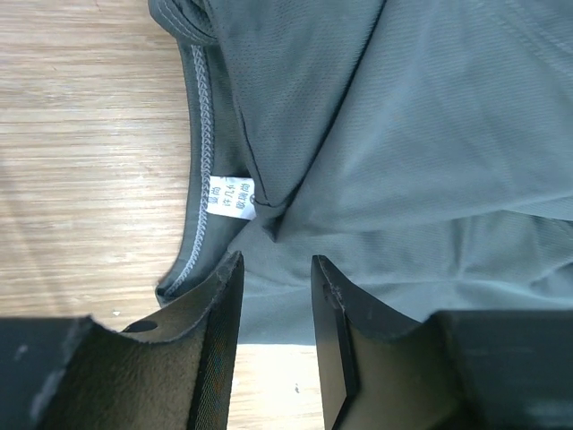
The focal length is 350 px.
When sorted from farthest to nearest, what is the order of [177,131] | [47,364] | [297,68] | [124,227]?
[124,227]
[177,131]
[297,68]
[47,364]

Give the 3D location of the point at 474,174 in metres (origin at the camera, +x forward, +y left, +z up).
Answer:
(0.162, -0.087, 0.020)

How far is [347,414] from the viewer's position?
0.249 feet

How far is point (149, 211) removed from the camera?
18.1 cm

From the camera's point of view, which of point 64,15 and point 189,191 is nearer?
point 64,15

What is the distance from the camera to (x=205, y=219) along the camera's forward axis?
0.185 m

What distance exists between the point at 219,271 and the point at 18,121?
11.7cm

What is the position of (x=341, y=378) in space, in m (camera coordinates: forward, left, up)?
(0.077, -0.012, -0.035)

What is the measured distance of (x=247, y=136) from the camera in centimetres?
13.7

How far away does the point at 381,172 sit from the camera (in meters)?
0.154

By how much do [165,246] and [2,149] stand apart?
0.085 meters

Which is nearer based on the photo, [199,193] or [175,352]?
[175,352]

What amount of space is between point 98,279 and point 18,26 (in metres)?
0.126

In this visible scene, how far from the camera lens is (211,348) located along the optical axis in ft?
0.257

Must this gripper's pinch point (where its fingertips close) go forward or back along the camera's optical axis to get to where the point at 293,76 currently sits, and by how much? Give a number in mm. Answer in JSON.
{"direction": "back", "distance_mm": 21}

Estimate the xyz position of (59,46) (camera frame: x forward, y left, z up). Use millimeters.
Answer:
(141, 92, 69)

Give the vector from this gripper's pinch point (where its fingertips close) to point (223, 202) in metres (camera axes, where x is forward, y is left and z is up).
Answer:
(0.032, 0.030, 0.026)

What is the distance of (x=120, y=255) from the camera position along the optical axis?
192 mm

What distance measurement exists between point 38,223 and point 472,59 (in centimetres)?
21.8

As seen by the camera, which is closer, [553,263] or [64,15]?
[64,15]

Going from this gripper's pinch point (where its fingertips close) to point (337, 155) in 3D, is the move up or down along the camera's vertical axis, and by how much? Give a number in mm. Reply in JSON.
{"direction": "up", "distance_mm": 43}

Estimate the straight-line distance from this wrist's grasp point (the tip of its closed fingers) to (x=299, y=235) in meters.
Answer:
0.020

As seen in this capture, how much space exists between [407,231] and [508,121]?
0.074 meters

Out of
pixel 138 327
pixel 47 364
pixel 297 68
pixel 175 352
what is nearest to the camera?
pixel 47 364

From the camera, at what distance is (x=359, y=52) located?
0.417 feet

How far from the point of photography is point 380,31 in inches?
4.92
